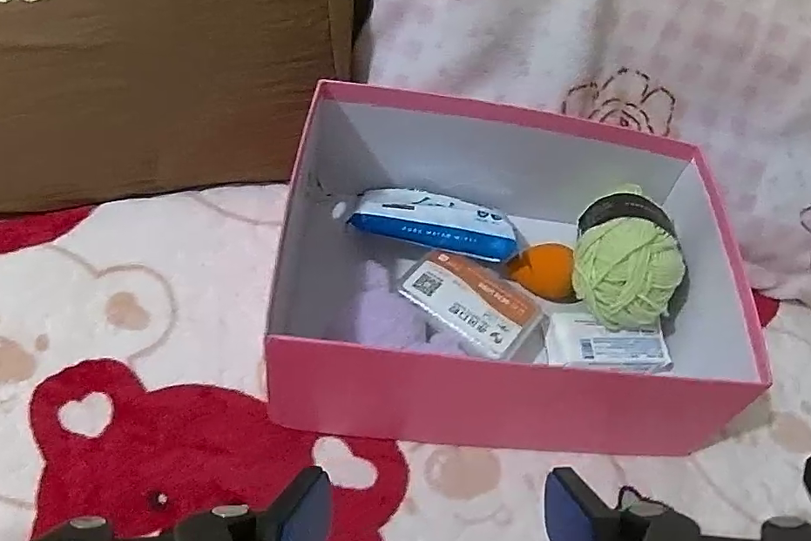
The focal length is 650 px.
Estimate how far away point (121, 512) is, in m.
0.339
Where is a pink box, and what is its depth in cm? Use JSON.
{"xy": [537, 167], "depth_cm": 47.2}
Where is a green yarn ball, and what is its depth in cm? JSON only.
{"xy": [629, 265], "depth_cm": 40.9}
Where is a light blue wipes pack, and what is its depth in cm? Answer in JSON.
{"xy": [425, 218], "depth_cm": 43.3}
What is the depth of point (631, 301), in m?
0.415
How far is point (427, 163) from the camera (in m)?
0.472
